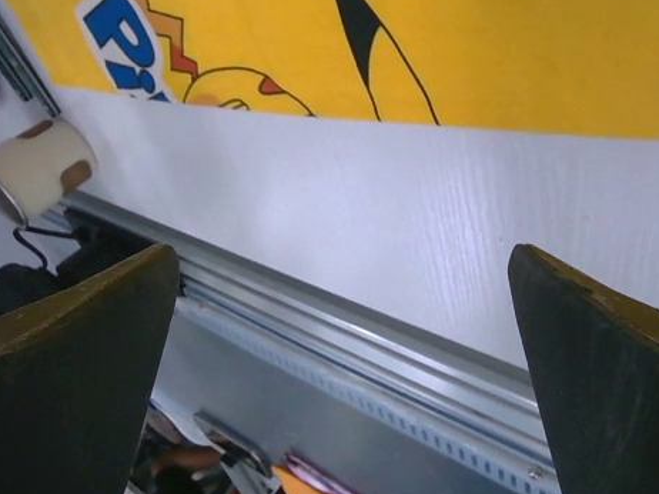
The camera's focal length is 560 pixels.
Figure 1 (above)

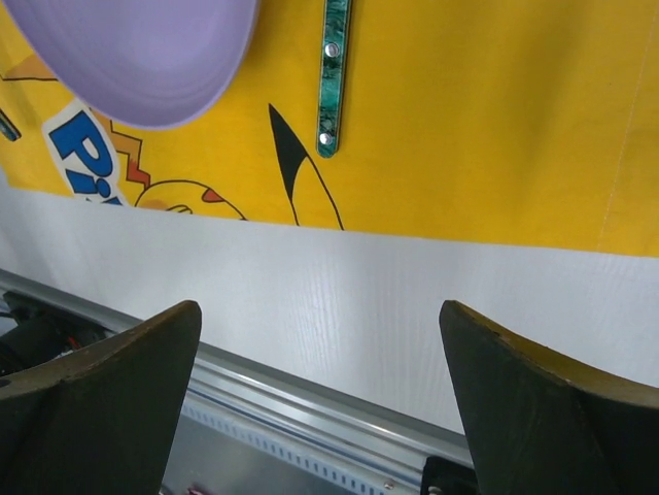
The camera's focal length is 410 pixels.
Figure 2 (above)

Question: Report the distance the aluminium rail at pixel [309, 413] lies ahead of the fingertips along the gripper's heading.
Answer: Around 2.1in.

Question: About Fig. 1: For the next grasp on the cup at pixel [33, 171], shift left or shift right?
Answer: Left.

